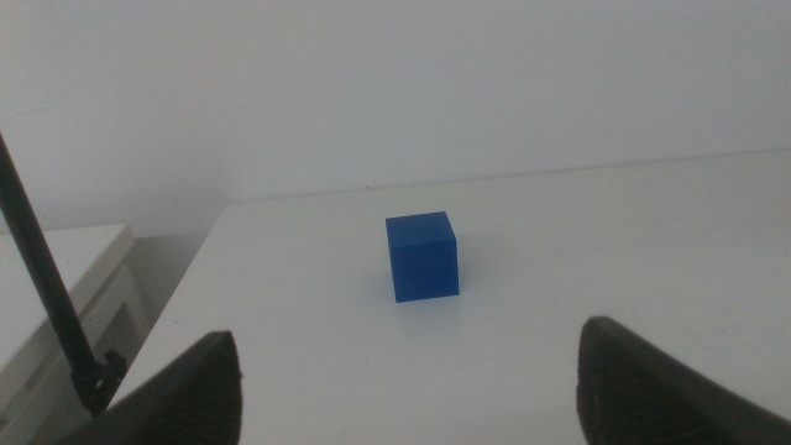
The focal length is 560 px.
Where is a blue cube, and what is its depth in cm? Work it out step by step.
Pixel: (422, 257)
Endpoints: (418, 214), (429, 298)
Size in pixels = sqrt((429 - 418)**2 + (298 - 214)**2) = 85 px
True size ~ 6.8 cm
Distance = focal length * true size / size in pixels = 560 * 6.8 / 85 = 44.8 cm
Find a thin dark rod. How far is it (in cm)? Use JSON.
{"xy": [45, 284], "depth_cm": 41.0}
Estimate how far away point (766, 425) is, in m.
0.075
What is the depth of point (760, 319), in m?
0.381
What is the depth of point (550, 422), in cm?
32.5
